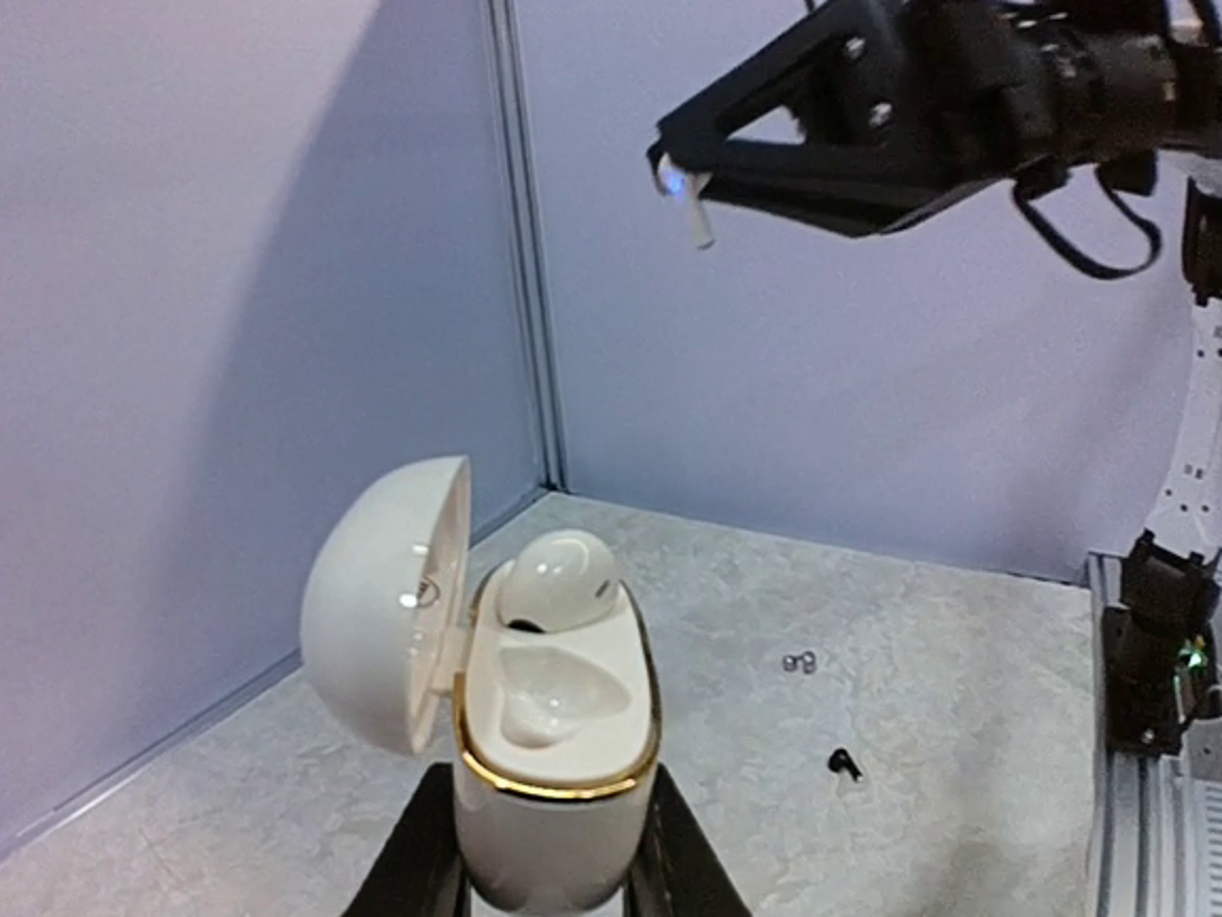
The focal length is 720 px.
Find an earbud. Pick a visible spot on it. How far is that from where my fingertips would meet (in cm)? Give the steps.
Where the fingertips would meet: at (546, 797), depth ≈ 9.3 cm
Earbud: at (561, 586), depth ≈ 8.5 cm
Forward = object depth − fingertip depth = 8.5 − 9.3 = -0.8 cm
Right of the fingertips ≈ 0.2 cm
Down from the fingertips ≈ -3.3 cm
Total distance = √(forward² + right² + down²) = √((-0.8)² + 0.2² + (-3.3)²) = 3.4 cm
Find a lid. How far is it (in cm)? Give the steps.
Position in the image: (387, 580)
Edge pixels: (308, 584), (459, 609)
Apparent span = √((459 − 308)² + (609 − 584)²) = 153 px
Actual span ≈ 1.8 cm
Depth = focal length × actual span ÷ apparent span = 720 × 1.8 ÷ 153 = 8.5 cm
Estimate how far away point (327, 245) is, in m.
0.703
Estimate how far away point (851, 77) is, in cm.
17.4
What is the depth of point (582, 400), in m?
1.007
